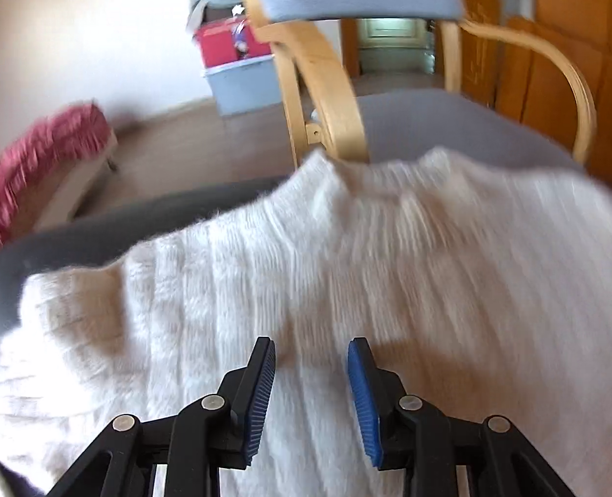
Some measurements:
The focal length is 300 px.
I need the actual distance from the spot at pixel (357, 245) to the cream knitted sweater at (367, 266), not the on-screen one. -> Approx. 1.5 centimeters
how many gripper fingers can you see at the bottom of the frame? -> Two gripper fingers are visible.
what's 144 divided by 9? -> It's 16.
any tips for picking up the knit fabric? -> Pinch a raised fold gently and lift slowly so the knit doesn't stretch or snag.
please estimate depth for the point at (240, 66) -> Approx. 152.4 centimeters
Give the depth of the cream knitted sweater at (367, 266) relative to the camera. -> Approx. 15.3 centimeters
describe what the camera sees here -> Black gripper fingers are in front of a pale ribbed knit garment or cloth spread on a dark surface, with a wooden-armed chair and some room clutter blurred behind it.
